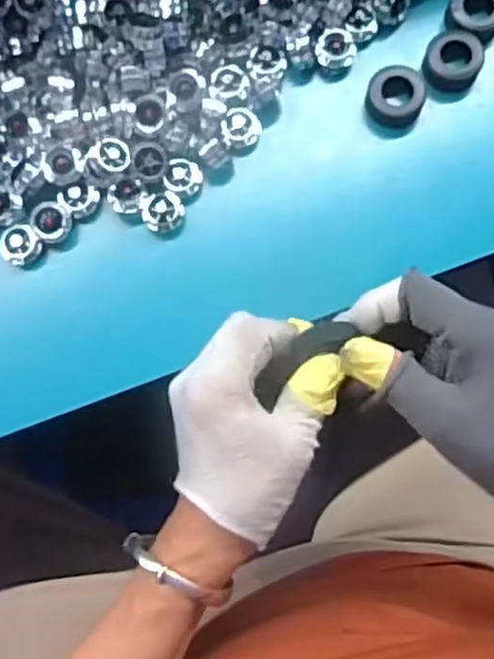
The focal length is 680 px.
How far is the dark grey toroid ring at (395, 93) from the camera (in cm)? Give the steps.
Edge pixels: (395, 65), (395, 129)
Actual size ≈ 4.2 cm
Size in pixels = 129 - 65 = 64 px
Distance from the camera = focal length × actual size / size in pixels = 680 × 4.2 / 64 = 44.6 cm
